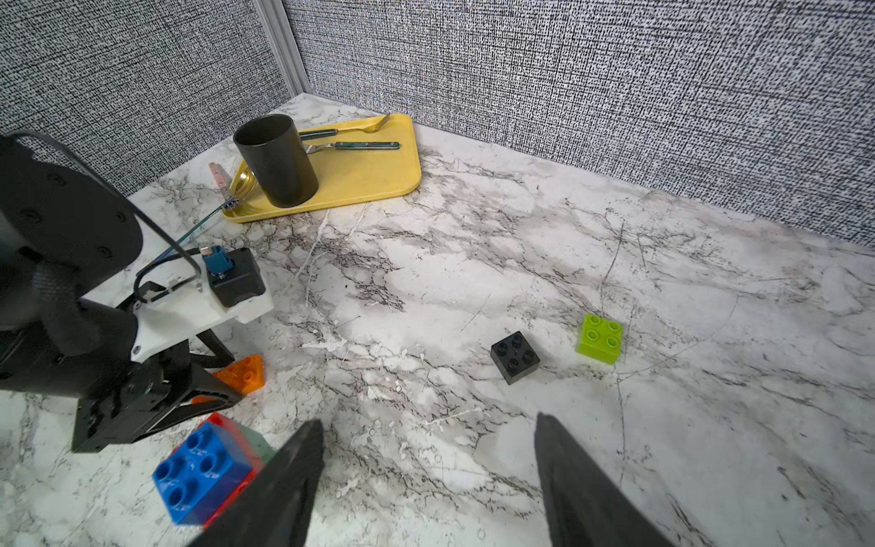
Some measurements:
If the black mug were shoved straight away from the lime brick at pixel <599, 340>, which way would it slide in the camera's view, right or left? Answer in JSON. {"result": "left"}
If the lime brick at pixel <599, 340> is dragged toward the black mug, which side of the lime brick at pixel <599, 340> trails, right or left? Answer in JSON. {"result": "right"}
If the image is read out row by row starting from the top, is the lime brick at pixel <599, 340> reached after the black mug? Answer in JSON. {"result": "yes"}
